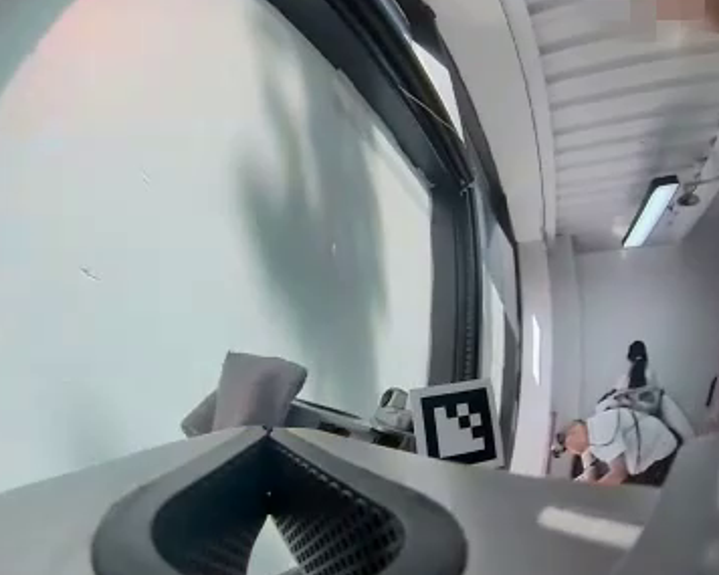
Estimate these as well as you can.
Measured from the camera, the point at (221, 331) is 230 millimetres away.
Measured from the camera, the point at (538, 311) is 2781 millimetres away.
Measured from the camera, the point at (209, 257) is 224 millimetres away.
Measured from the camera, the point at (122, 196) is 160 millimetres away.
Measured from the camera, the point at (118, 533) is 38 millimetres away.
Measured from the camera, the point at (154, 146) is 182 millimetres away.
